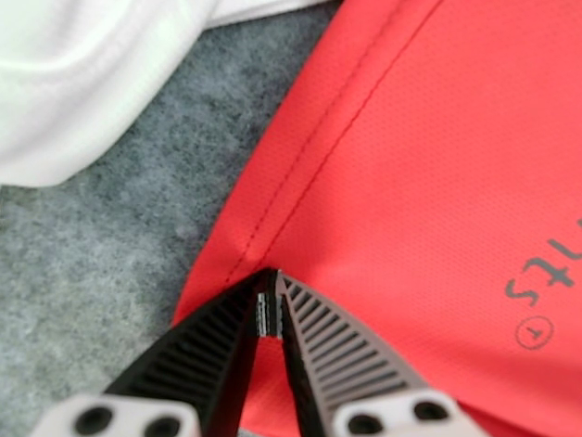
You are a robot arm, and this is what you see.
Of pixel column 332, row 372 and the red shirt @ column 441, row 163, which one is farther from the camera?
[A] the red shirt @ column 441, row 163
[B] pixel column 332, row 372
[A] the red shirt @ column 441, row 163
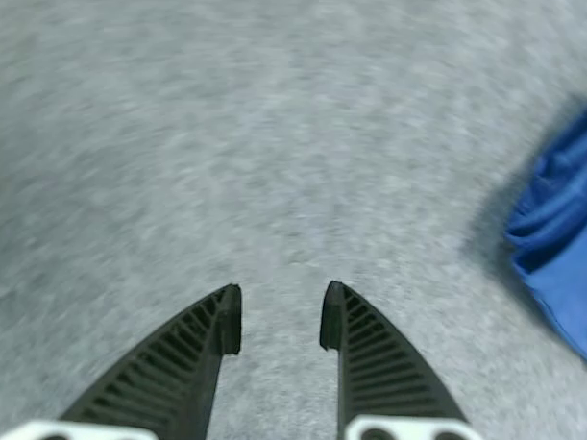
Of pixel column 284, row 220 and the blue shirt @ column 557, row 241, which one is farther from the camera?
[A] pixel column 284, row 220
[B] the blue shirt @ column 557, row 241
[A] pixel column 284, row 220
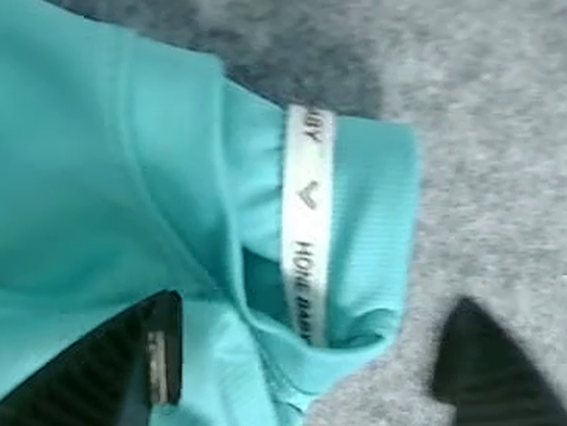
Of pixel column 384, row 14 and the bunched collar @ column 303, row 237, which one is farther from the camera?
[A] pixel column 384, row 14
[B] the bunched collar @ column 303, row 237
[A] pixel column 384, row 14
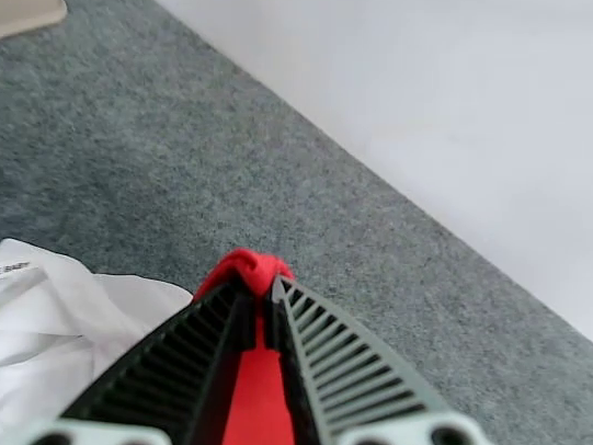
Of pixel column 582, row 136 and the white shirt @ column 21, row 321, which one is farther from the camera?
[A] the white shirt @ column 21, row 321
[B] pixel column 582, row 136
[B] pixel column 582, row 136
